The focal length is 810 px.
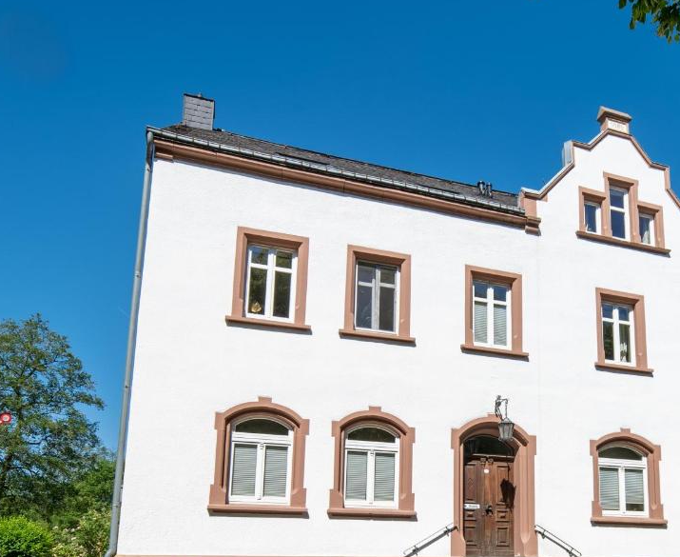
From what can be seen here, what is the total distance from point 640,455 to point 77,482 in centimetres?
2640

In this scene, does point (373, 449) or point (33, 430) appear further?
point (33, 430)

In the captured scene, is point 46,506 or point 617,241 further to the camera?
point 46,506

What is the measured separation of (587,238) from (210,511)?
10.3 m

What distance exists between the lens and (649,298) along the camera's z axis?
18.6 metres

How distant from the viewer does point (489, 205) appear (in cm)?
1747

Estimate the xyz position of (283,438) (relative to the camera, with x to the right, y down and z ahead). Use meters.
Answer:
(-1.02, 2.90, 14.70)

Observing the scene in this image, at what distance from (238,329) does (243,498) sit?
2998 millimetres

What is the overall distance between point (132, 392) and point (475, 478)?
6989mm

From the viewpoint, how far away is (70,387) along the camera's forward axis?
3617 centimetres

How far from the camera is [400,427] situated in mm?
15481

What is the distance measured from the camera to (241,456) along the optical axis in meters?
14.4

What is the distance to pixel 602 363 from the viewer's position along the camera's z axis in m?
17.7

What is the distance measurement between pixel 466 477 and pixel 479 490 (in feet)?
1.31

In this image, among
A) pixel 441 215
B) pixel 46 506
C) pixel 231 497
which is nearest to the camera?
pixel 231 497

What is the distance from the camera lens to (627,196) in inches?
760

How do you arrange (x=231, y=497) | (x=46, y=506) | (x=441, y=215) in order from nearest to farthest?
(x=231, y=497), (x=441, y=215), (x=46, y=506)

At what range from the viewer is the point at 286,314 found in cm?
1547

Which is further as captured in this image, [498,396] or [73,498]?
[73,498]

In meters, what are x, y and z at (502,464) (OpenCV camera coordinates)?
(3.33, 3.79, 16.51)

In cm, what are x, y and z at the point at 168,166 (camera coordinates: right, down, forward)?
(-316, -207, 1514)

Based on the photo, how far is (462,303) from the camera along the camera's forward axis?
16.8m

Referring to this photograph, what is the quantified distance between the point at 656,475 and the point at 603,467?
129 centimetres
